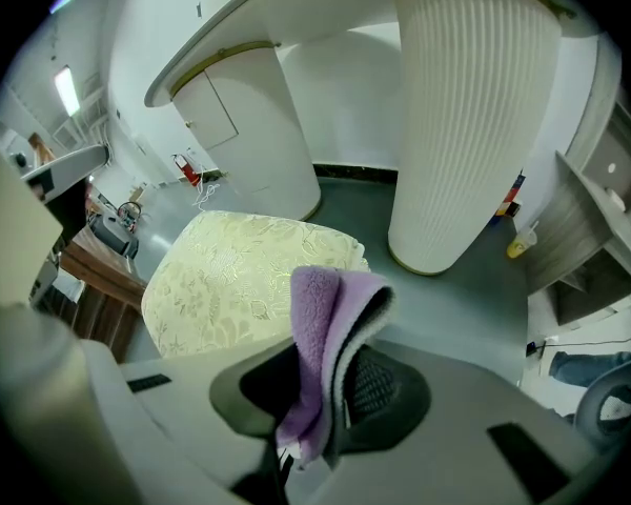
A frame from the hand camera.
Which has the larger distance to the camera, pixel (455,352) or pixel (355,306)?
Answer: Pixel (455,352).
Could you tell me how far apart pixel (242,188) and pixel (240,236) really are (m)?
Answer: Roughly 0.508 m.
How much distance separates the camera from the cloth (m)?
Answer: Roughly 0.081 m.
